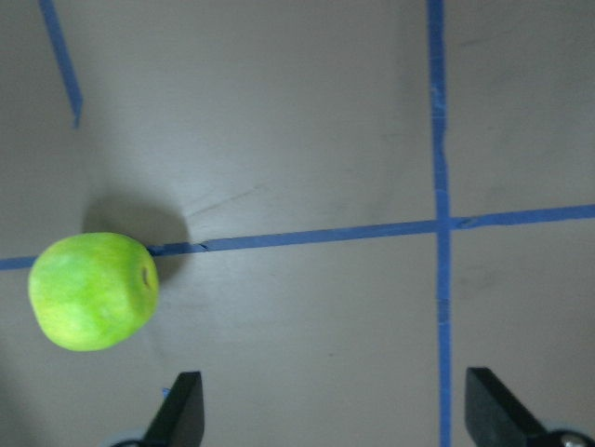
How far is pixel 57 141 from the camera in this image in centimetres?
30.6

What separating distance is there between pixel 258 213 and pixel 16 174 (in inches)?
7.21

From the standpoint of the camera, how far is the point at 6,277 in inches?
14.10

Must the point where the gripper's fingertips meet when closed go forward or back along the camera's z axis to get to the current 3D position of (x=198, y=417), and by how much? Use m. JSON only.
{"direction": "back", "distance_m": 0.020}

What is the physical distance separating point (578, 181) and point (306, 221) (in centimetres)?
18.5

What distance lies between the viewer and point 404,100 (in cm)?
27.5

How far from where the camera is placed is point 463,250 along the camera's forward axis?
31.4 centimetres

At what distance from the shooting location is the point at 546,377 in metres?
0.354

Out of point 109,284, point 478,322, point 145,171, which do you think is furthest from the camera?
point 478,322

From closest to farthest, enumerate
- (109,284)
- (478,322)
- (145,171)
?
(109,284)
(145,171)
(478,322)

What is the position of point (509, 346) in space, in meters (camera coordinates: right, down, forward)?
(0.168, 0.097, 0.345)

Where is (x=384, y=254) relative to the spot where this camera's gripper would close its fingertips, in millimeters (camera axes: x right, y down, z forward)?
(51, -36, 160)

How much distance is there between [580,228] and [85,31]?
357 millimetres

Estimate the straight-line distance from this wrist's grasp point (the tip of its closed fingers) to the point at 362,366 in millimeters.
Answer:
216

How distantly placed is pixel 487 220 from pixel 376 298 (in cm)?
10.0

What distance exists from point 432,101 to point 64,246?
0.258 meters

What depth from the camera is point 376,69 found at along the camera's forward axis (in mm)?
269

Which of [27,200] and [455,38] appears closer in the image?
[455,38]

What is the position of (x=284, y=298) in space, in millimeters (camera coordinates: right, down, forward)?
(-11, 58, 342)

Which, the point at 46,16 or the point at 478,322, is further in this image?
the point at 478,322

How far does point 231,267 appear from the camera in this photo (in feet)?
1.100

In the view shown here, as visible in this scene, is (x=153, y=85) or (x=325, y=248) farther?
(x=325, y=248)

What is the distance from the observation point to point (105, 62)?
0.281 m

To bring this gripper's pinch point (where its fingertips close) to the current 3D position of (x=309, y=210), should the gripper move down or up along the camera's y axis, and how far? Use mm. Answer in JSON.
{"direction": "up", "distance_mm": 68}

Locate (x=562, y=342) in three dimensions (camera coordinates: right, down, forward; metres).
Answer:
(0.209, 0.092, 0.339)

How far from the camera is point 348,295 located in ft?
1.105

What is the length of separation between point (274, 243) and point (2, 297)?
0.244 metres
